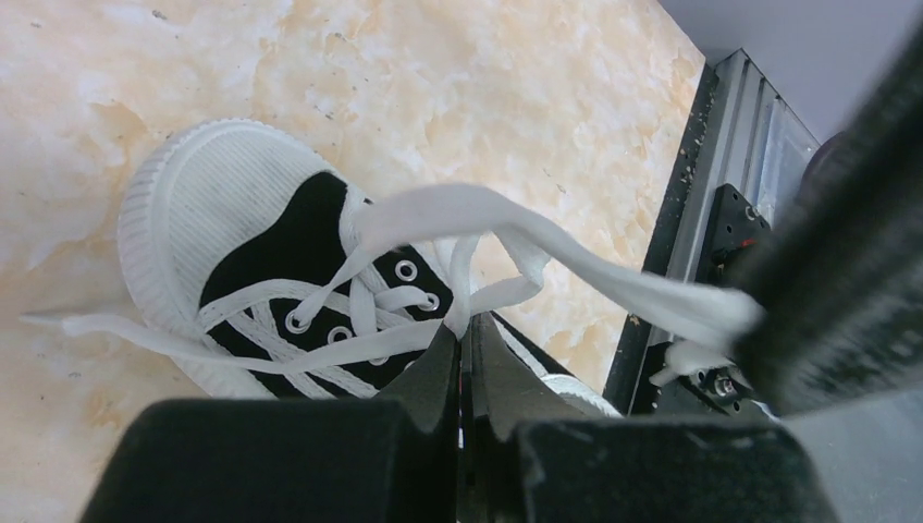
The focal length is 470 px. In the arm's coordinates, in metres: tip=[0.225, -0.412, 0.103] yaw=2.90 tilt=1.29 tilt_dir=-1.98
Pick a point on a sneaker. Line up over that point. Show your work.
Sneaker: at (286, 315)
Where the gripper would land: (377, 362)
Gap right in the picture ≈ -0.048 m
Gap up in the picture ≈ 0.005 m
Picture right, in the arm's axes = (cos(yaw), sin(yaw)) = (cos(2.90), sin(2.90)) = (-0.971, 0.239)
Picture up, in the arm's axes = (-sin(yaw), cos(yaw)) = (-0.239, -0.971)
Move = gap right × picture right + gap up × picture up = -0.048 × (-0.971, 0.239) + 0.005 × (-0.239, -0.971) = (0.045, -0.016) m
Goal = tip + move = (0.225, -0.412) + (0.045, -0.016) = (0.270, -0.428) m
Length of the move = √(0.045² + (-0.016)²) = 0.048 m
Already lined up (within 0.02 m)? 0.048 ≥ 0.02, so no
